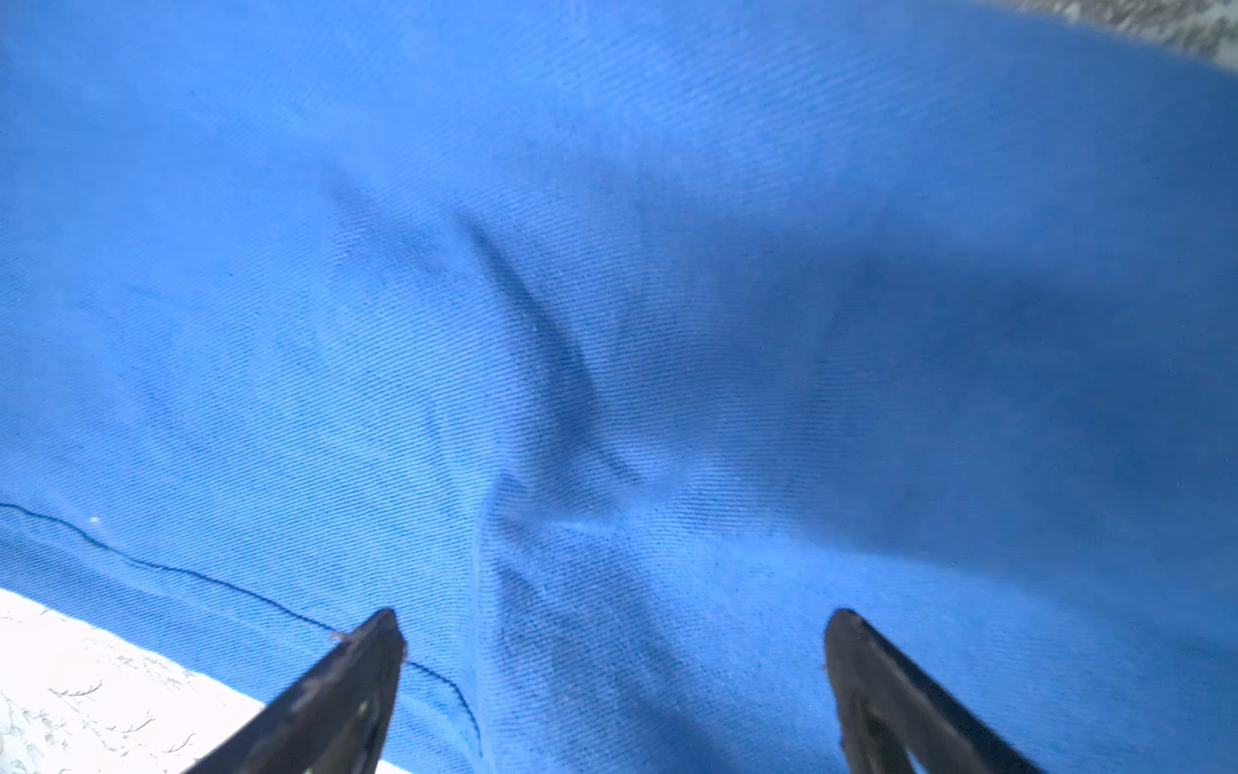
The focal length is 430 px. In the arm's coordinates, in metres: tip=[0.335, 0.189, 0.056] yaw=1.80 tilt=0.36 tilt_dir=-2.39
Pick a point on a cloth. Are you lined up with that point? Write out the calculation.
Cloth: pixel (602, 268)
Spot straight below the gripper: (638, 544)
Offset right in the image ≈ -0.011 m
Offset up in the image ≈ 0.076 m
Image right, in the arm's axes = (cos(yaw), sin(yaw)) = (cos(1.80), sin(1.80)) = (-0.227, 0.974)
Image up, in the arm's axes = (-sin(yaw), cos(yaw)) = (-0.974, -0.227)
Move = offset right × image right + offset up × image up = -0.011 × (-0.227, 0.974) + 0.076 × (-0.974, -0.227) = (-0.072, -0.028) m
Goal = tip + move = (0.335, 0.189) + (-0.072, -0.028) = (0.263, 0.161) m
Length of the move = √((-0.072)² + (-0.028)²) = 0.077 m
Lined up (within 0.02 m)? 0.077 ≥ 0.02, so no
